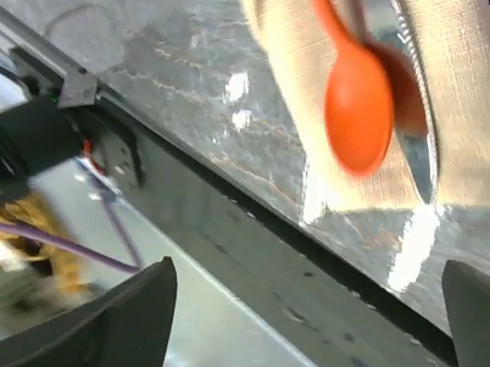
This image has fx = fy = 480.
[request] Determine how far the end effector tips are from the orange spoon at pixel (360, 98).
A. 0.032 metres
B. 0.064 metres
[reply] B
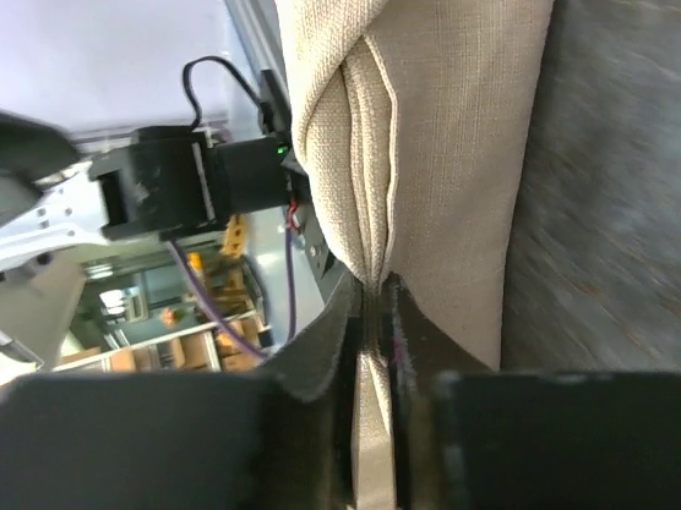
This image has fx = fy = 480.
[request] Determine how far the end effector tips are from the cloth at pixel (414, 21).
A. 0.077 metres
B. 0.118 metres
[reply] A
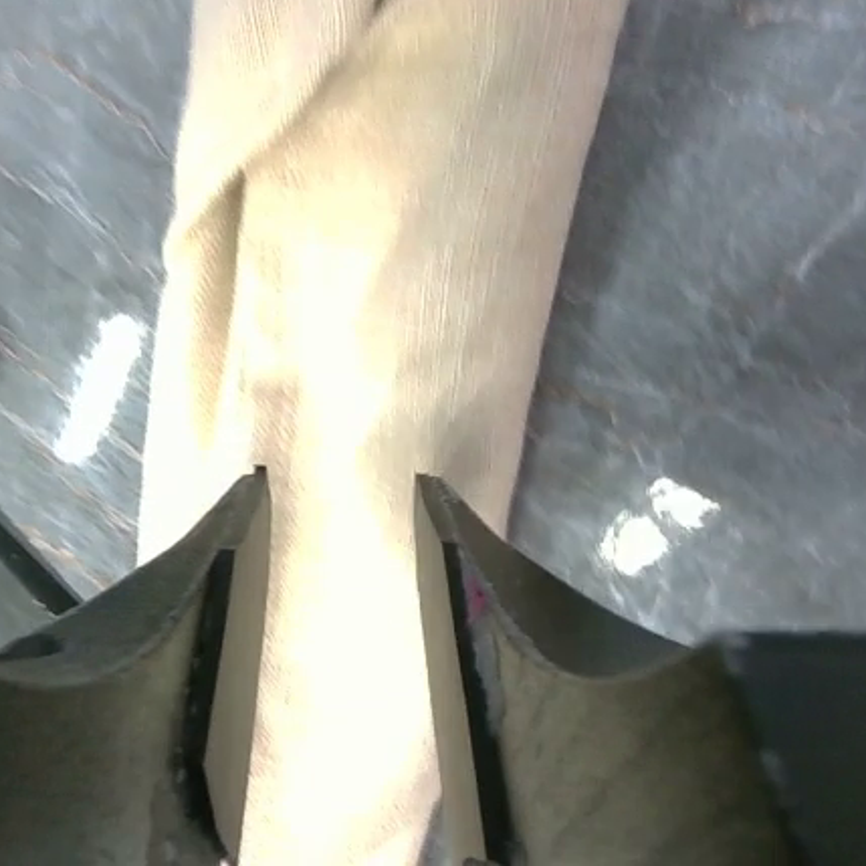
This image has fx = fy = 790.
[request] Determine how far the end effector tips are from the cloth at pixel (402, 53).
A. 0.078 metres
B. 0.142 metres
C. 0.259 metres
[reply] A
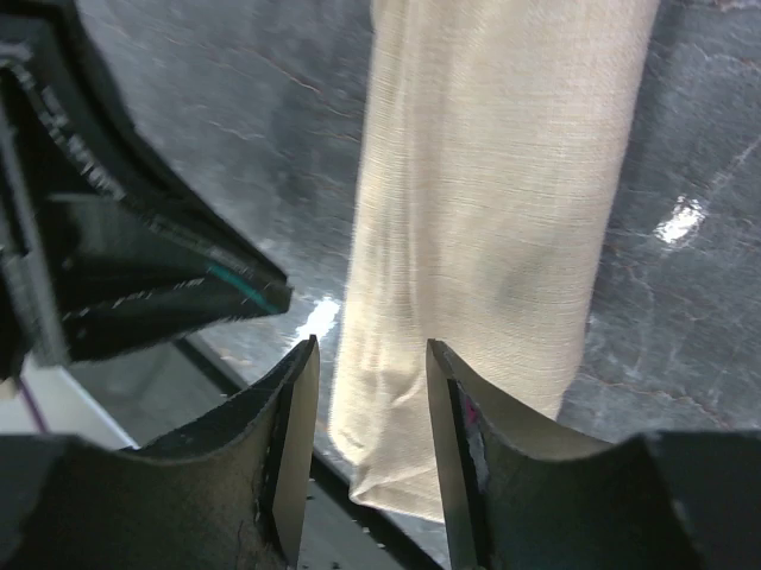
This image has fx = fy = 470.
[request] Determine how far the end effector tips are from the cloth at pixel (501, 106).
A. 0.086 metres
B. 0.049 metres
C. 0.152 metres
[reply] A
